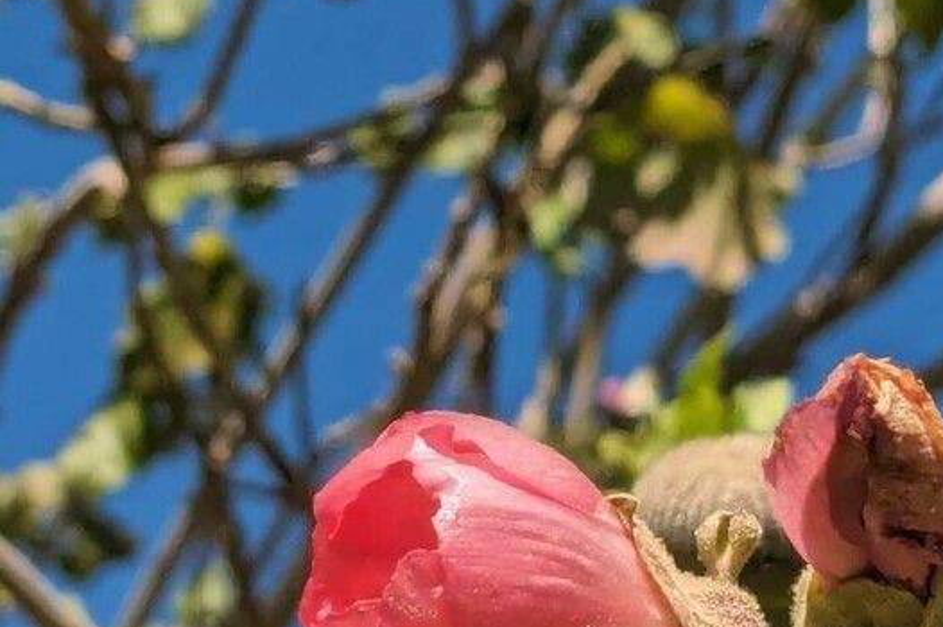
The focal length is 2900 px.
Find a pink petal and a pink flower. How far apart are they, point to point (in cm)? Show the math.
Pink petal: pixel (542, 588), depth ≈ 19.0 cm
Pink flower: pixel (868, 475), depth ≈ 18.2 cm
Difference in the image plane ≈ 2.2 cm
Depth difference = 19.0 − 18.2 = 0.8 cm
Straight-line distance = √(difference in the image plane² + depth difference²) = √(2.2² + 0.8²) = 2.3 cm
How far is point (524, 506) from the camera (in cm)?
19.3
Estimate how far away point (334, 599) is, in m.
0.196
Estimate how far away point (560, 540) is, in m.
0.192
